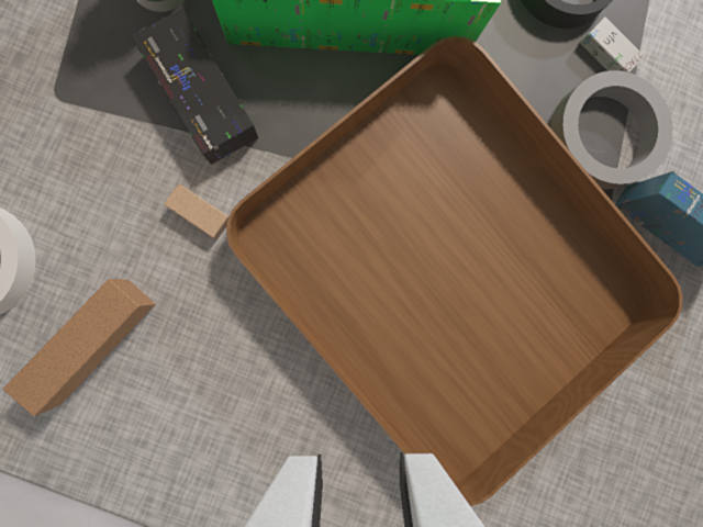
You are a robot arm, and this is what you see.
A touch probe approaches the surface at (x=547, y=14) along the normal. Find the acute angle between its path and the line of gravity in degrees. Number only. 90
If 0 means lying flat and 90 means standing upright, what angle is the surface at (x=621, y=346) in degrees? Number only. 90
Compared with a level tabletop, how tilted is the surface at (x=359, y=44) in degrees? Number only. 90
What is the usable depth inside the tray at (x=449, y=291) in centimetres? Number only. 4.3
